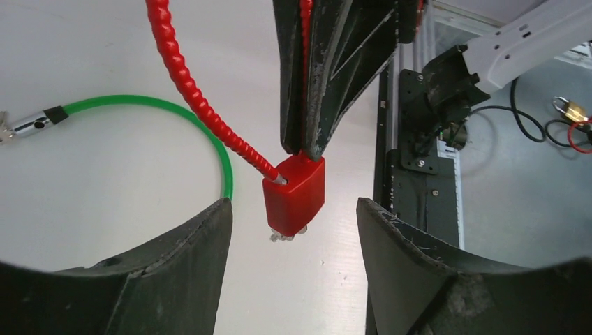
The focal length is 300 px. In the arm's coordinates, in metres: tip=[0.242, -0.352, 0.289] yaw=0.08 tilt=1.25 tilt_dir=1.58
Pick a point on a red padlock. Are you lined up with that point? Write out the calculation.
Red padlock: pixel (294, 199)
Where the gripper would land, going straight down: (294, 204)
Error right in the image ≈ -0.003 m
Error up in the image ≈ -0.001 m
Image right, in the arm's axes = (cos(yaw), sin(yaw)) = (cos(0.08), sin(0.08)) = (0.997, 0.080)
Image up, in the arm's axes = (-sin(yaw), cos(yaw)) = (-0.080, 0.997)
Move = error right * image right + error up * image up = -0.003 * (0.997, 0.080) + (-0.001) * (-0.080, 0.997) = (-0.003, -0.001) m
Goal = tip + move = (0.242, -0.352) + (-0.003, -0.001) = (0.239, -0.353) m
Distance to move = sqrt((-0.003)^2 + (-0.001)^2) = 0.003 m
Lined up (within 0.02 m)? 0.003 < 0.02, so yes
